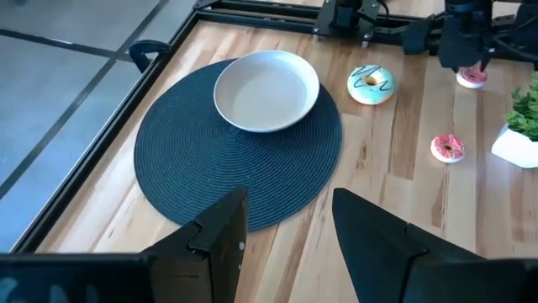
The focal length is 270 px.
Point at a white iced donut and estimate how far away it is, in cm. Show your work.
Pixel: (371, 80)
Endpoints: (347, 85), (395, 85)
Span in the image = 395 − 347 = 48 px
True span ≈ 8.5 cm
Distance = focal length × true span ÷ span in the image = 270 × 8.5 ÷ 48 = 47.8 cm
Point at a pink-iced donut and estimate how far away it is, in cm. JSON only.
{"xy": [447, 146], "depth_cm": 43.6}
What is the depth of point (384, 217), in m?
0.079
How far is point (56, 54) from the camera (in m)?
2.070
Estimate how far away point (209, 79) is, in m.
0.586
